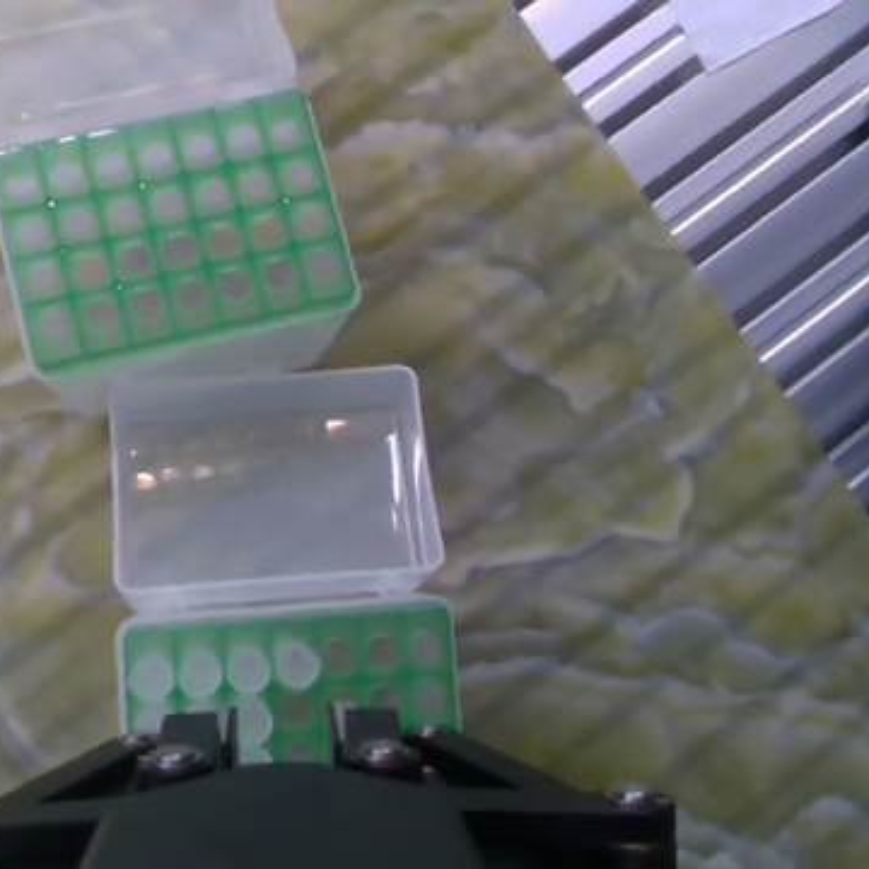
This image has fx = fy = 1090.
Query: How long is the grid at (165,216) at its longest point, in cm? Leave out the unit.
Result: 12.1
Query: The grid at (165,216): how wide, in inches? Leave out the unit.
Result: 3.3
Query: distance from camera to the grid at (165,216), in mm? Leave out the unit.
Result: 402
